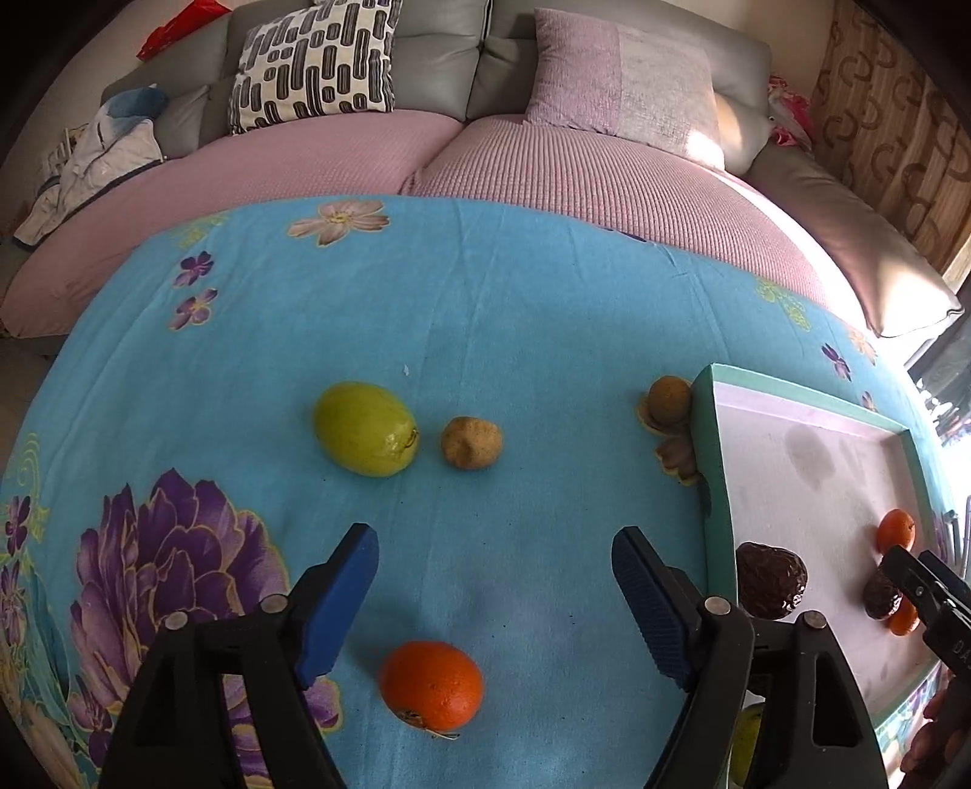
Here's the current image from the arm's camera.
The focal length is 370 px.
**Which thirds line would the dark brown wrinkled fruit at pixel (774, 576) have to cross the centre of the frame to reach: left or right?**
Left.

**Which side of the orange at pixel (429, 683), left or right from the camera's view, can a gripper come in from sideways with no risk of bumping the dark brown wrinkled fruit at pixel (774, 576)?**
Left.

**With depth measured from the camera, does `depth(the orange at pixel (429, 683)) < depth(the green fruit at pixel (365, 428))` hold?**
Yes.

